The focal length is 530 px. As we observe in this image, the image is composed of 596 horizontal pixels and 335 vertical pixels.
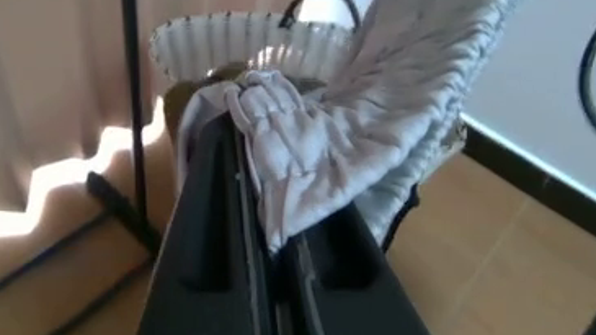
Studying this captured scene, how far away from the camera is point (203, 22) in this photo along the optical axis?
956mm

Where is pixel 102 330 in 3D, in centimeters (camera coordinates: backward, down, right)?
(-100.4, 31.8, -38.1)

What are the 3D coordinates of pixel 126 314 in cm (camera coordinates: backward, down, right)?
(-103.5, 29.3, -34.2)

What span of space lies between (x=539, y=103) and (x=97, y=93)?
1039mm

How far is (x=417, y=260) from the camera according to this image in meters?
1.273

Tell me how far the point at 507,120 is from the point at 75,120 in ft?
3.488

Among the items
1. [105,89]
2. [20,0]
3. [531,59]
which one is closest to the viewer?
[20,0]

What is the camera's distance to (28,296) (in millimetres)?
1006

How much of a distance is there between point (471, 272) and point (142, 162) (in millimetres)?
786

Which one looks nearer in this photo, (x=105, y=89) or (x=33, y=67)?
(x=33, y=67)

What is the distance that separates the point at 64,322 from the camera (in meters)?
0.994

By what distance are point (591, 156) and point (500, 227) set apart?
0.869 feet

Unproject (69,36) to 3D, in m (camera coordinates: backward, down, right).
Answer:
(-0.916, -0.239, -0.416)

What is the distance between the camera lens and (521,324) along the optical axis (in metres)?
1.241

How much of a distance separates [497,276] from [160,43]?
91.8 centimetres

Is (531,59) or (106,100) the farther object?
(531,59)

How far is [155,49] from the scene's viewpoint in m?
0.894

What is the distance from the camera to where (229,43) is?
990 mm

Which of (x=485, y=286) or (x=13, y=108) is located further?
(x=485, y=286)

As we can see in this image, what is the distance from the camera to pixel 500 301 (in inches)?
49.83

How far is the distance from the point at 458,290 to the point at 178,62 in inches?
30.96

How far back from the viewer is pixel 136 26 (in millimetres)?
740

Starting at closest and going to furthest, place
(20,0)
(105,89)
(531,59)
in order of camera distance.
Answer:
(20,0)
(105,89)
(531,59)
